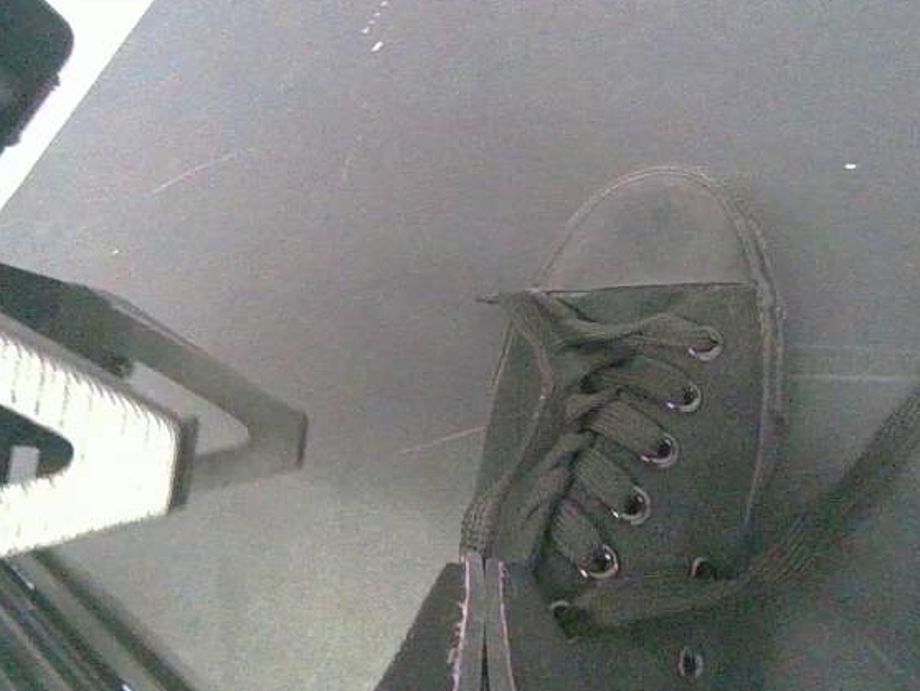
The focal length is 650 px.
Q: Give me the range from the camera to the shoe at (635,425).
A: 6.4in.
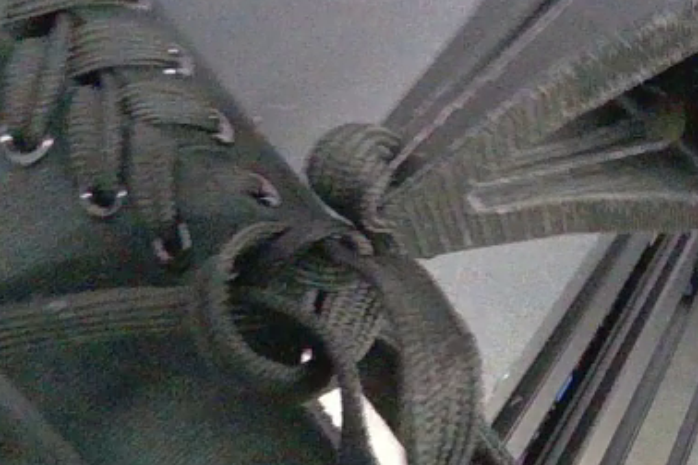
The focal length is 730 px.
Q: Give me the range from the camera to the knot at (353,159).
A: 4.0in.
